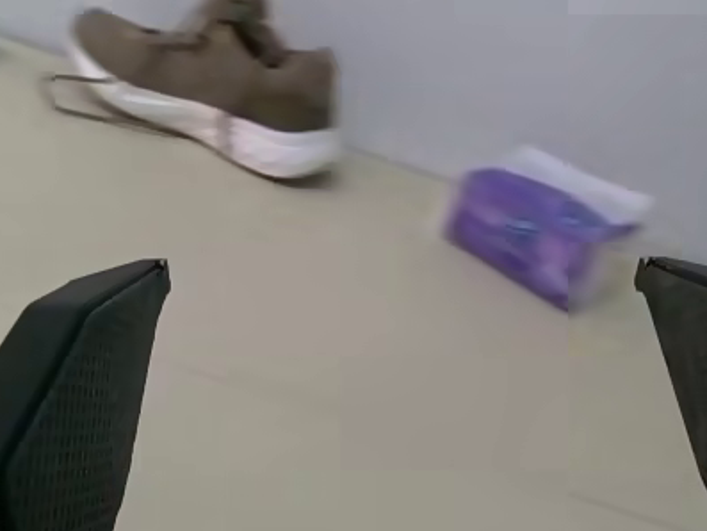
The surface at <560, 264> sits 0.543m from the camera.
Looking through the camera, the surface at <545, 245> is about 0.544m away.
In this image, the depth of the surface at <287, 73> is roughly 0.571m.
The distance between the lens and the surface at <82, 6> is 0.670m.
